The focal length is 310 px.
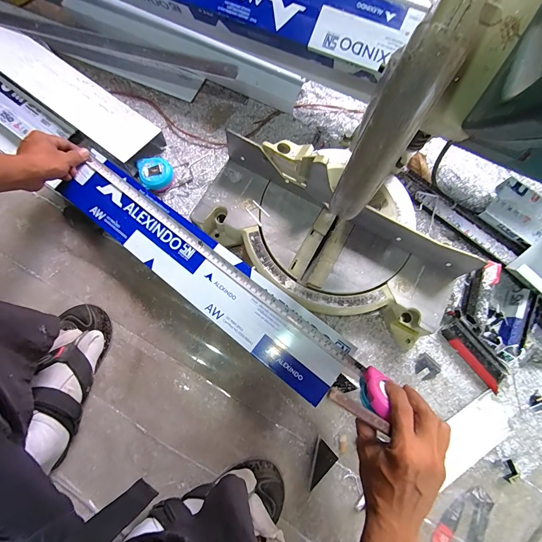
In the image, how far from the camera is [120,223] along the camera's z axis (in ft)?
1.739

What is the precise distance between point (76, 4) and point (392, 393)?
984 mm

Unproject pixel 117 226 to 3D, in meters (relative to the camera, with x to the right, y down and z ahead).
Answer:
(-0.266, -0.076, 0.530)

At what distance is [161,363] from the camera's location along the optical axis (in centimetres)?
53.5

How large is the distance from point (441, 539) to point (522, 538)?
12.8 centimetres

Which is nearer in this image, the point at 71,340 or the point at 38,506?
the point at 38,506

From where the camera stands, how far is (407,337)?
0.550 meters

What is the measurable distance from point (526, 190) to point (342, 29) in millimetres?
455

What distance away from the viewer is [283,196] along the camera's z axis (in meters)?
0.555

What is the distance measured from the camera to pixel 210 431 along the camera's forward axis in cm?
51.5

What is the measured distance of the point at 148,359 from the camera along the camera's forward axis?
537mm

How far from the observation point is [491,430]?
1.700 feet

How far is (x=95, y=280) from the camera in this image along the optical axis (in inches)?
22.33

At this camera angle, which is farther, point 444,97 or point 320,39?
point 320,39

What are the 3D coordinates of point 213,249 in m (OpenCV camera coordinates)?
(-0.093, -0.035, 0.497)

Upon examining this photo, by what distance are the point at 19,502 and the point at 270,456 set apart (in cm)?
33.0

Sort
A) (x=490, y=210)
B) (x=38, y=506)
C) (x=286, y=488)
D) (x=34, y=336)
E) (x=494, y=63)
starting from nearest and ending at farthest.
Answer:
1. (x=494, y=63)
2. (x=38, y=506)
3. (x=34, y=336)
4. (x=286, y=488)
5. (x=490, y=210)

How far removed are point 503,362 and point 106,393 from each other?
0.698 m

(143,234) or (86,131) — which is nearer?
(143,234)

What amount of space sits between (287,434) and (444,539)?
0.287m

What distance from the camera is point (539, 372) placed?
55.4cm

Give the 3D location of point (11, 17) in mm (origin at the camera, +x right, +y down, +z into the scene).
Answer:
(-530, -517, 626)

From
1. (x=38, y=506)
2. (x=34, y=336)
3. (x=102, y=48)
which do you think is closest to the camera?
(x=38, y=506)
